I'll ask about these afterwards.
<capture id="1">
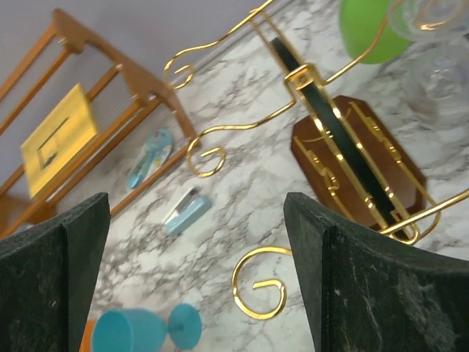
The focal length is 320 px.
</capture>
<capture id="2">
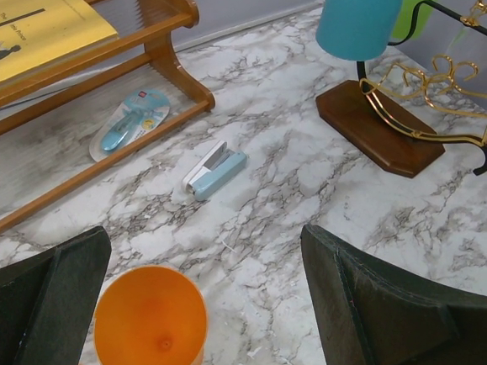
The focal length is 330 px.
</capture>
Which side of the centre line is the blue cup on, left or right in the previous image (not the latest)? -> Left.
